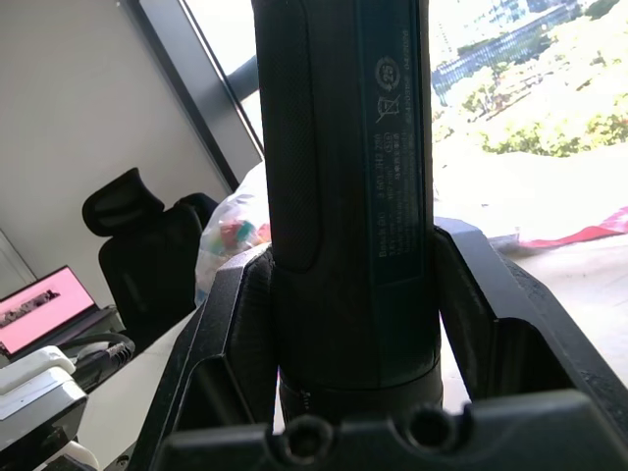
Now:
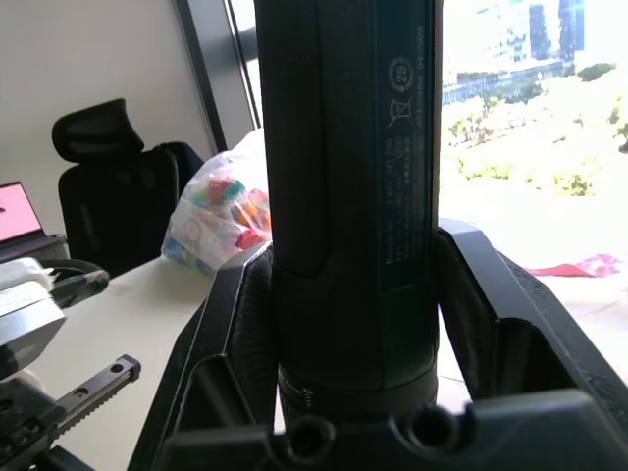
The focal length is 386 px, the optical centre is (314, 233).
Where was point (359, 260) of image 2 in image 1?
moved
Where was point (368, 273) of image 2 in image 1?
moved
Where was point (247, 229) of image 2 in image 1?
hidden
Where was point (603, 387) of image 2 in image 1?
on the gripper
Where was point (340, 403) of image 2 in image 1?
on the gripper
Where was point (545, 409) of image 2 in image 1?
on the gripper
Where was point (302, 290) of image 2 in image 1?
on the gripper
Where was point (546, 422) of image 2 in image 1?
on the gripper
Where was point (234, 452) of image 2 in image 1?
on the gripper
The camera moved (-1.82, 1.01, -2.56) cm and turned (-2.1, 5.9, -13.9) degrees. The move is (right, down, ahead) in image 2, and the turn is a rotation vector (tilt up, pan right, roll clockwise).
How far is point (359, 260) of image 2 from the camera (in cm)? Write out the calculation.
In image 1: it moved, so can't triangulate
Estimated depth ≈ 7.0 cm
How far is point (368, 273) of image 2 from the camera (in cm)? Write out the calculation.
In image 1: it moved, so can't triangulate
Estimated depth ≈ 7.1 cm
